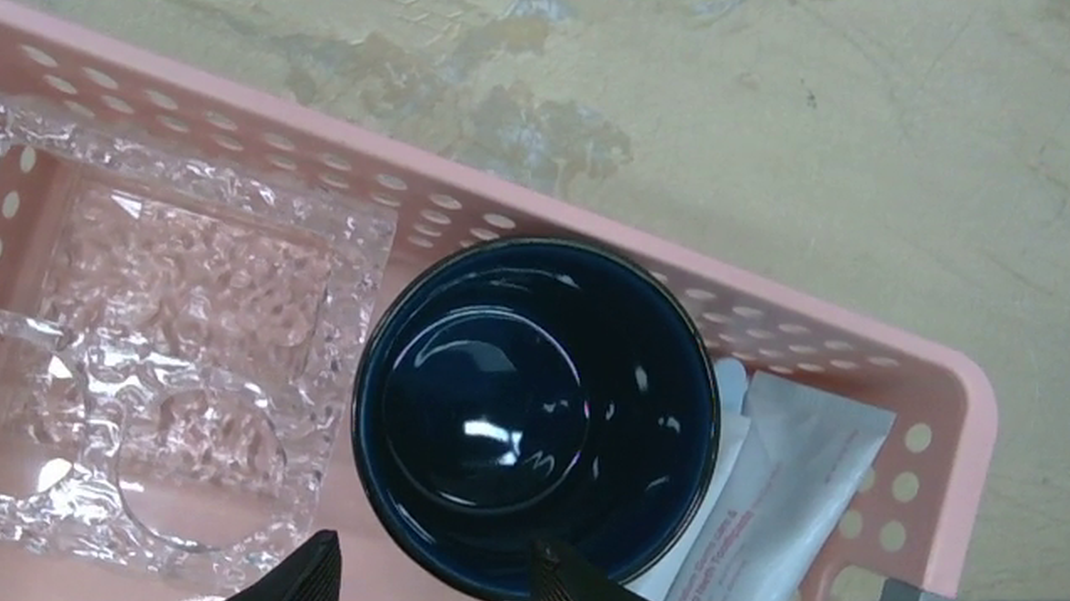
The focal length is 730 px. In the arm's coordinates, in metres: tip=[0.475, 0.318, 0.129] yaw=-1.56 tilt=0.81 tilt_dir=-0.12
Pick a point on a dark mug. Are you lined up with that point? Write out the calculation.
Dark mug: at (535, 430)
Where the gripper would land, going straight down: (420, 520)
Error right in the image ≈ 0.042 m
Error up in the image ≈ 0.019 m
Image right, in the arm's axes = (cos(yaw), sin(yaw)) = (cos(-1.56), sin(-1.56)) = (0.011, -1.000)
Image up, in the arm's axes = (-sin(yaw), cos(yaw)) = (1.000, 0.011)
Move = error right · image right + error up · image up = 0.042 · (0.011, -1.000) + 0.019 · (1.000, 0.011) = (0.019, -0.042) m
Target = tip + move = (0.475, 0.318) + (0.019, -0.042) = (0.494, 0.276) m
Distance to move = √(0.019² + (-0.042)²) = 0.046 m
Lined up (within 0.02 m)? 0.046 ≥ 0.02, so no
